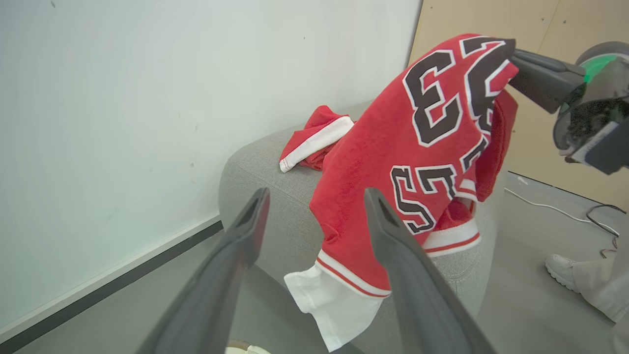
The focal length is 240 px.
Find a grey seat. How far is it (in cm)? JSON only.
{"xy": [293, 236], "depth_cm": 42.5}
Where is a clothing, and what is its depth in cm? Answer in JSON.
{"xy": [422, 149], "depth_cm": 19.5}
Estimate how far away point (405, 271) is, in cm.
7.3
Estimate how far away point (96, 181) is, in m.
0.452
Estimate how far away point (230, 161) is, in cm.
52.8
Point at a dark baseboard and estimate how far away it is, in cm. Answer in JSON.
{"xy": [99, 293], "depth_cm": 52.4}
